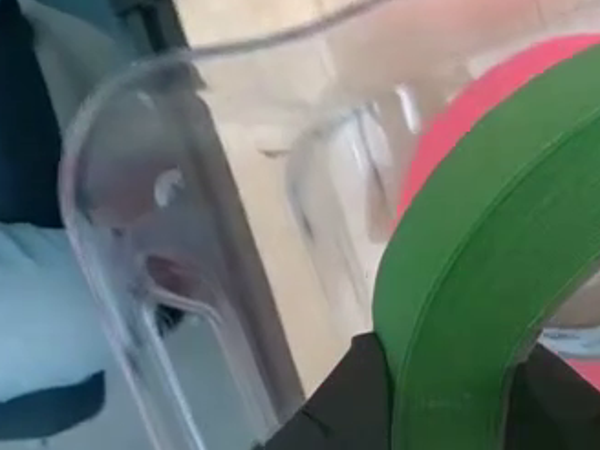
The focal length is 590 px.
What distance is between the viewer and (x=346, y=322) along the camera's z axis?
23.5 centimetres

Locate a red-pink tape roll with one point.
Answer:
(520, 74)

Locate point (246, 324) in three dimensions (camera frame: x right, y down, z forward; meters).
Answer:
(-0.021, 0.041, 0.248)

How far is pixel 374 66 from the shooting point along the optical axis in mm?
216

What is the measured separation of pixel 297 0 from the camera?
22.2 centimetres

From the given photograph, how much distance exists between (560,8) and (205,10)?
12.8cm

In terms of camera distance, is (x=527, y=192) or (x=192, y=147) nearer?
(x=527, y=192)

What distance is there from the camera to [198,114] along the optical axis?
0.791 feet

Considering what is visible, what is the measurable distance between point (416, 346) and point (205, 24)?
188 millimetres

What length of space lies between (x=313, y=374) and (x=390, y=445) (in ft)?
0.532

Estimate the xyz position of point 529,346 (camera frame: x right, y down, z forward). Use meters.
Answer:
(0.032, 0.017, 0.078)

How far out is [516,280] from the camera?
0.075 meters

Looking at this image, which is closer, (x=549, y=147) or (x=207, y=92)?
(x=549, y=147)

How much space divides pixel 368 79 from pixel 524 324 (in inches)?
6.11

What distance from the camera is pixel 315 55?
223 millimetres

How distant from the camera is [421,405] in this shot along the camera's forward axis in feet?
0.264

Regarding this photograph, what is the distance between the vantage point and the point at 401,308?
3.31 inches

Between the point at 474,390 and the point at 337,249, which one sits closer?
the point at 474,390
